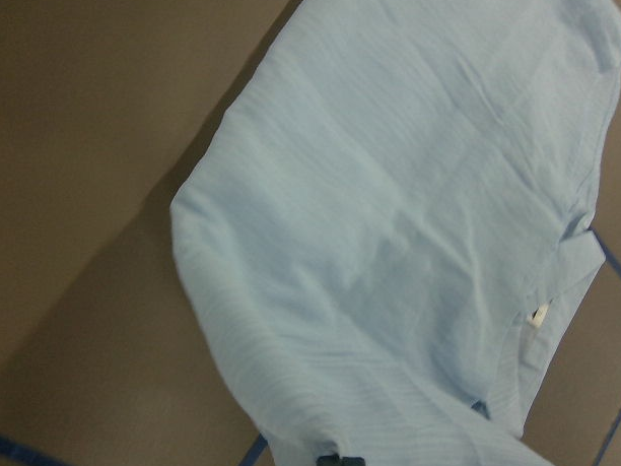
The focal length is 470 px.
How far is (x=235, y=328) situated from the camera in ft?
0.738

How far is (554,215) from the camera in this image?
0.447m

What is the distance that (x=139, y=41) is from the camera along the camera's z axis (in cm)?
27.5

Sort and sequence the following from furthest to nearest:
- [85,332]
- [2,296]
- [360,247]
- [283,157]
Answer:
1. [360,247]
2. [283,157]
3. [85,332]
4. [2,296]

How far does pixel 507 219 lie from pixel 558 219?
0.066 m

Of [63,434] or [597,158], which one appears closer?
[63,434]

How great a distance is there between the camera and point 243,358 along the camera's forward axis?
209 mm

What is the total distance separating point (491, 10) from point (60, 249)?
1.200 feet

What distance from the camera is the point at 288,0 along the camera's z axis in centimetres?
31.1

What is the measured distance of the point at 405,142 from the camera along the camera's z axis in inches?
14.40

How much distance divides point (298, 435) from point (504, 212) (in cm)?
31.5

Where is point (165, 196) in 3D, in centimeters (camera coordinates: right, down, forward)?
(-9.0, -2.3, 29.3)

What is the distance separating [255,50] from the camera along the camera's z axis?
306mm

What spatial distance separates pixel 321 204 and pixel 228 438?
0.177 metres

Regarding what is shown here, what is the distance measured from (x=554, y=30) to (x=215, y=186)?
0.336 meters

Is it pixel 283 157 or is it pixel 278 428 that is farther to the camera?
pixel 283 157

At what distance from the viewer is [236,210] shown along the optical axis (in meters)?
0.305

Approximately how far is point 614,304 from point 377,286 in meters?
0.312

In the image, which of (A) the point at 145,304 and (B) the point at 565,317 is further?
(B) the point at 565,317

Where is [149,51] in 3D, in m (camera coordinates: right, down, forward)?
(-0.095, -0.108, 0.278)

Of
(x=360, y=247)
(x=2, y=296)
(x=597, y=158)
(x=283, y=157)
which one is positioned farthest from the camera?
(x=597, y=158)

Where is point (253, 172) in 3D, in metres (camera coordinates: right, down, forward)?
(-0.038, -0.040, 0.309)

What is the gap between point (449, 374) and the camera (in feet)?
1.337
